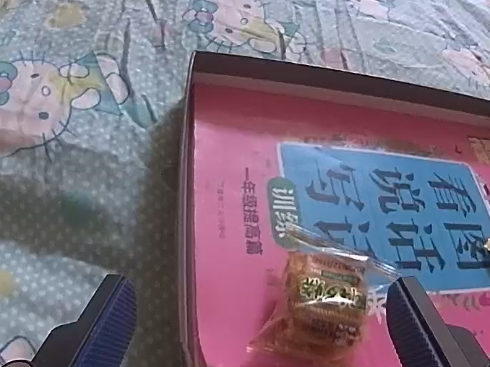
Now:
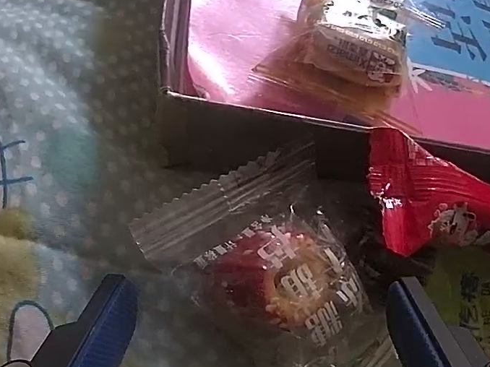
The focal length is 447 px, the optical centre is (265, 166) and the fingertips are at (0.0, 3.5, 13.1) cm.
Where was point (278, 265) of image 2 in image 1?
out of view
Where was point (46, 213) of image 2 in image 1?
out of view
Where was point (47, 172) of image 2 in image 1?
out of view
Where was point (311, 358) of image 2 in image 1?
out of view
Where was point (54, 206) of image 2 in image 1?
out of view
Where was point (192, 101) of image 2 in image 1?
out of view
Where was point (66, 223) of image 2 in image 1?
out of view
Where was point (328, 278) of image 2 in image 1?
out of view
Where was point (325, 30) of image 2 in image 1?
[301, 312]
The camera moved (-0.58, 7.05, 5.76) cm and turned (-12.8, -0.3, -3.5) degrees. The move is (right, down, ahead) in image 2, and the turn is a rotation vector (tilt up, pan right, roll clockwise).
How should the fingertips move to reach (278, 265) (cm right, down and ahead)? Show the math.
In image 1: out of view, so can't triangulate
Depth ~ 10.8 cm
Right of the camera = (x - centre x) * depth / focal length = (278 - 265) * 10.8 / 447 = 0.3 cm
Down from the camera = (y - centre y) * depth / focal length = (265 - 166) * 10.8 / 447 = 2.4 cm
From the fingertips = (right, down, depth) - fingertips = (0.3, 2.4, 10.8) - (0.0, 3.5, 13.1) = (0.3, -1.1, -2.3) cm
Is that point where the fingertips would close? maybe
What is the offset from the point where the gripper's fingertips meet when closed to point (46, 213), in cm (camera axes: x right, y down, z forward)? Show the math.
In image 1: out of view, so can't triangulate
Depth ~ 11.4 cm
Right of the camera ~ -6.1 cm
Down from the camera ~ 1.3 cm
From the fingertips = (right, down, depth) - fingertips = (-6.1, 1.3, 11.4) - (0.0, 3.5, 13.1) = (-6.1, -2.2, -1.7) cm
Is that point where the fingertips would close? no
